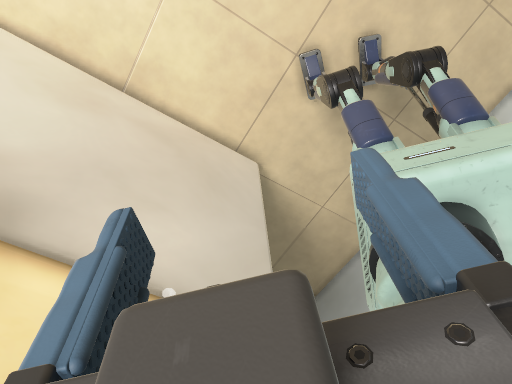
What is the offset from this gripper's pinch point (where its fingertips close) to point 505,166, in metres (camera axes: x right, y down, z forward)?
(0.301, -0.036, 0.267)

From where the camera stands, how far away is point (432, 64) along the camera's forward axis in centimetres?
79.3

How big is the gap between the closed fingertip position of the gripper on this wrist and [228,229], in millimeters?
755

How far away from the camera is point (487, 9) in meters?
1.161

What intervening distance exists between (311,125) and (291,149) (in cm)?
11.9

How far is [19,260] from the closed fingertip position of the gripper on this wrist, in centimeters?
48.7

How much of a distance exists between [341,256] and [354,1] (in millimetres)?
1065

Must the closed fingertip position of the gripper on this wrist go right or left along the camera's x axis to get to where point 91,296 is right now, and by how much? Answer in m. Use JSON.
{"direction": "left", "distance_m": 0.047}

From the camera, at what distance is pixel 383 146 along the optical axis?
0.682 m

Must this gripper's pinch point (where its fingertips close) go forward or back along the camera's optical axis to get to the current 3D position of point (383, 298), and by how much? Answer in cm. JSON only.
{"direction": "forward", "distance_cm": 25.6}

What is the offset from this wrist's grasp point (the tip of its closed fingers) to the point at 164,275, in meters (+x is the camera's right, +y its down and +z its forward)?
(-0.167, 0.151, 0.510)

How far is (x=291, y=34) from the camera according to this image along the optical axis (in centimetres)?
116.7

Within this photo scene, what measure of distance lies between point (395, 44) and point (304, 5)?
0.339 m

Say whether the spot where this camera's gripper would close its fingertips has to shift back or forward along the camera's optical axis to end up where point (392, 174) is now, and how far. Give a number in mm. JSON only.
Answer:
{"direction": "back", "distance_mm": 31}

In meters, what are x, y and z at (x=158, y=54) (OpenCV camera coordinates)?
(-0.322, -0.454, 1.177)

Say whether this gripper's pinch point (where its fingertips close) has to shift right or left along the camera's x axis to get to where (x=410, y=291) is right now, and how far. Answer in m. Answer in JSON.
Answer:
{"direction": "right", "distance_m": 0.052}

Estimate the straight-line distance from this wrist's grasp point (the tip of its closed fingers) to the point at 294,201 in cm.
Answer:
135.8

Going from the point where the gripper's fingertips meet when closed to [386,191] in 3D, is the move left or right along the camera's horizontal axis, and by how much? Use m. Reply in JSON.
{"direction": "right", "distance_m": 0.048}

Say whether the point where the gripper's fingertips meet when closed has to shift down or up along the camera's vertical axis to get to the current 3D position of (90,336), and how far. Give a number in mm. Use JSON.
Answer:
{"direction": "down", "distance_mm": 34}

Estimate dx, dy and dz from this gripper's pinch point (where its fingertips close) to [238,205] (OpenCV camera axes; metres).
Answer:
(-0.047, 0.033, 0.872)
